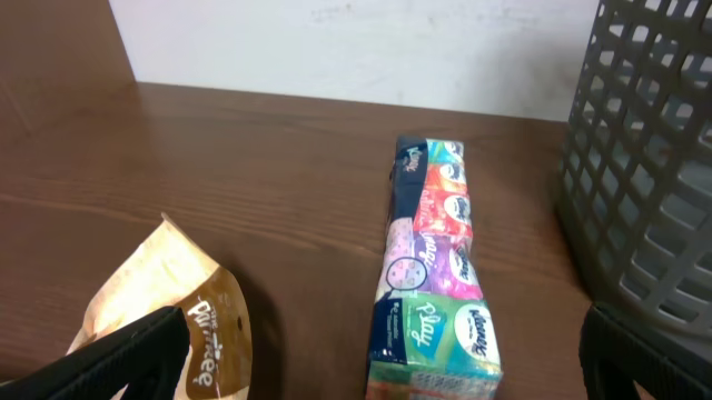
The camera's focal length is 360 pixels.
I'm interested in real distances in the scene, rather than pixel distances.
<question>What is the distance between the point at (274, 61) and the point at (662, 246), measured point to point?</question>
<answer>roughly 575mm</answer>
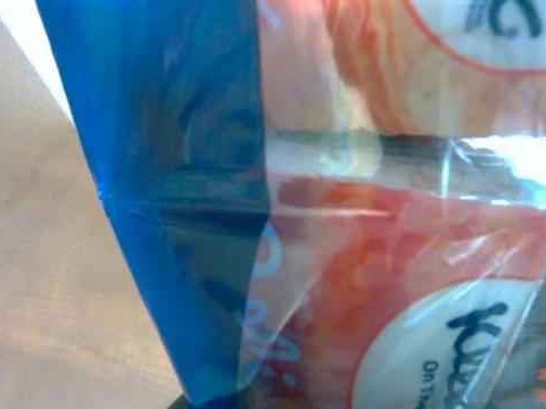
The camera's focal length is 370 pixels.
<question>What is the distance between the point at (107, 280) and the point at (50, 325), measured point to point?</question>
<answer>roughly 83mm</answer>
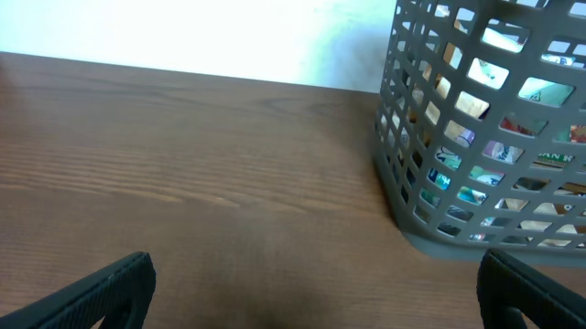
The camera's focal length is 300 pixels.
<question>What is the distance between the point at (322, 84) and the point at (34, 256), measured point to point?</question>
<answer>roughly 522mm</answer>
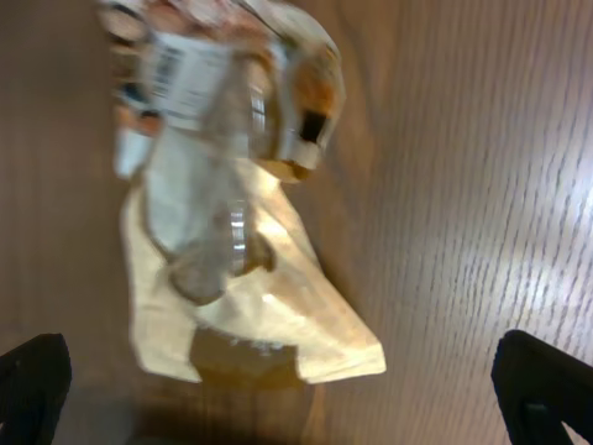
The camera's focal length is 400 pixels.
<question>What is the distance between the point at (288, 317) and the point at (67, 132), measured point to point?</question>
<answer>roughly 163mm</answer>
